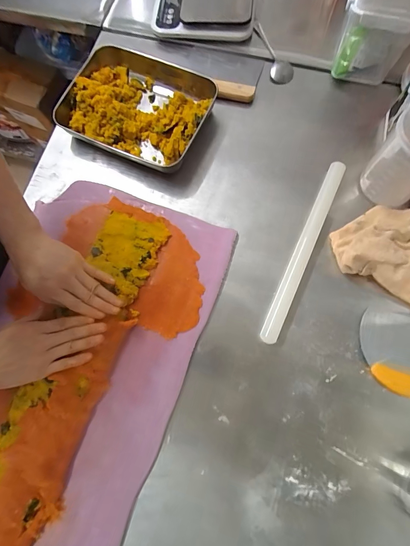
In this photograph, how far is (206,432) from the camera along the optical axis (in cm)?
44.5

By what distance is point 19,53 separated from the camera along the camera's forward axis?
1.05 metres

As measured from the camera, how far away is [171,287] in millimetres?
496

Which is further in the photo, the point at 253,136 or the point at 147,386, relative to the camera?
the point at 253,136

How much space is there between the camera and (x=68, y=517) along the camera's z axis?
0.42 meters

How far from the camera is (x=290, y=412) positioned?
1.461 ft

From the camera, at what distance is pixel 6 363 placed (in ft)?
1.34

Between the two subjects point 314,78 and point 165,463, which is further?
point 314,78

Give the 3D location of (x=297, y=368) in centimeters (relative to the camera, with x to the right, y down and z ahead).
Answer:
(13.7, 14.3, 46.0)

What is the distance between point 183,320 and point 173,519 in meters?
0.27

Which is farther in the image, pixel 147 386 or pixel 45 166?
pixel 45 166

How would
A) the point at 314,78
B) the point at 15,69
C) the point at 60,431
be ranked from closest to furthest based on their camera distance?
the point at 60,431, the point at 314,78, the point at 15,69

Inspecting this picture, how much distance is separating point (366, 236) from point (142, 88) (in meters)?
0.50

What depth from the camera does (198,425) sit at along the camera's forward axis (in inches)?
17.65

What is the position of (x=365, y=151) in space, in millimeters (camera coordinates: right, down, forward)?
(315, -239, 603)

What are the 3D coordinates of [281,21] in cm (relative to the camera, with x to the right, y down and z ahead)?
(16.5, -54.2, 66.5)

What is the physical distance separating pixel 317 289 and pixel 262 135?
30.7 cm

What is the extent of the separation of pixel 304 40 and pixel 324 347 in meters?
0.65

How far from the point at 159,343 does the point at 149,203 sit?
0.24 m

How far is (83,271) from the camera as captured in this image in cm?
45.5

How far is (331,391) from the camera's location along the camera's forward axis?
1.476ft

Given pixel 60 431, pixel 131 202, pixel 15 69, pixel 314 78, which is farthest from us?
pixel 15 69
